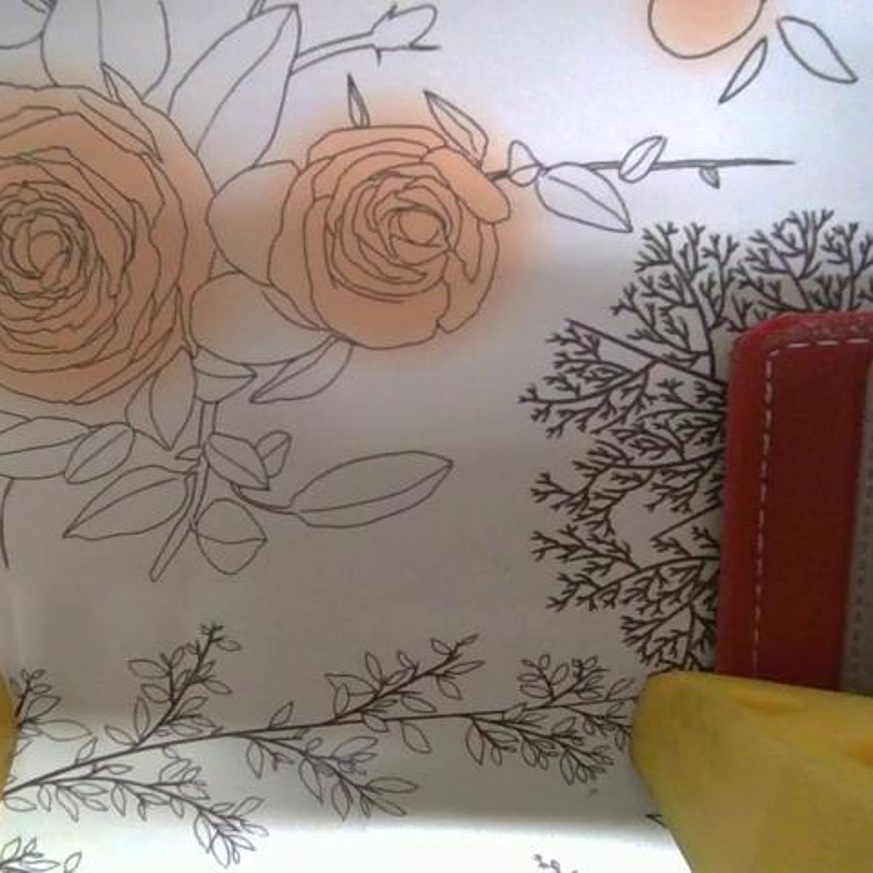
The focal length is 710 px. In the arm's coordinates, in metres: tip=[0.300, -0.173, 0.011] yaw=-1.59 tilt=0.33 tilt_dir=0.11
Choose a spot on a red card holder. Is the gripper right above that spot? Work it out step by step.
Red card holder: pixel (801, 368)
Going straight down, the gripper lands at: (361, 696)
Offset right in the picture ~ 0.048 m
Offset up in the picture ~ 0.043 m
Picture right, in the arm's axes = (cos(yaw), sin(yaw)) = (cos(-1.59), sin(-1.59)) = (-0.019, -1.000)
Picture up, in the arm's axes = (-sin(yaw), cos(yaw)) = (1.000, -0.019)
Move = offset right * picture right + offset up * picture up = 0.048 * (-0.019, -1.000) + 0.043 * (1.000, -0.019) = (0.042, -0.049) m
Target = tip + move = (0.300, -0.173) + (0.042, -0.049) = (0.342, -0.222) m
Length of the move = sqrt(0.042**2 + (-0.049)**2) = 0.065 m
Lined up (within 0.02 m)? 0.065 >= 0.02, so no
